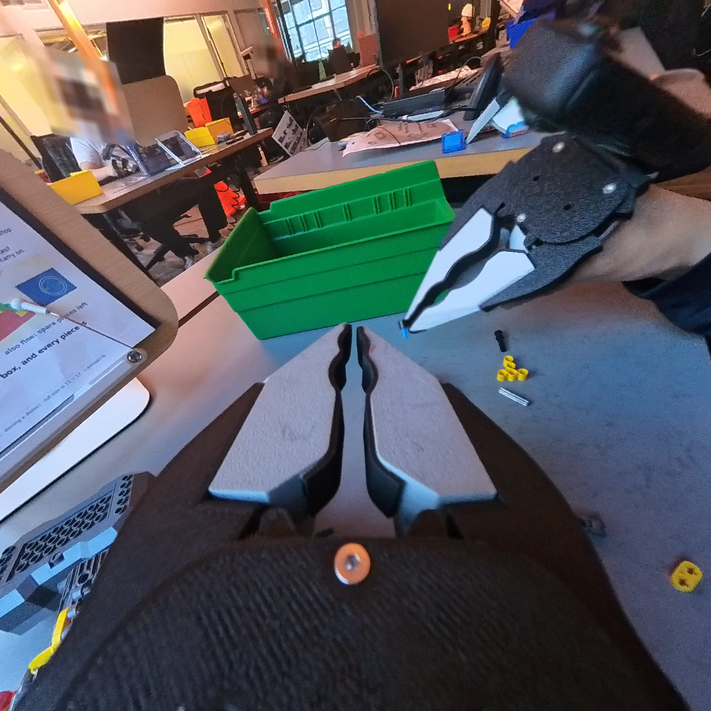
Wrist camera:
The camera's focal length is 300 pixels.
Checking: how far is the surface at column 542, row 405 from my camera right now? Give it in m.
0.23 meters
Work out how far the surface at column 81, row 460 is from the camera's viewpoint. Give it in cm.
30 centimeters
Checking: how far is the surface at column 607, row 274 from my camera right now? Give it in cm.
21 centimeters
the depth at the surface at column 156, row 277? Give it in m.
2.49 meters
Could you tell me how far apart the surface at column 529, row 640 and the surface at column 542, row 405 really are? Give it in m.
0.23 meters
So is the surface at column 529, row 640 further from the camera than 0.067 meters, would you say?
no
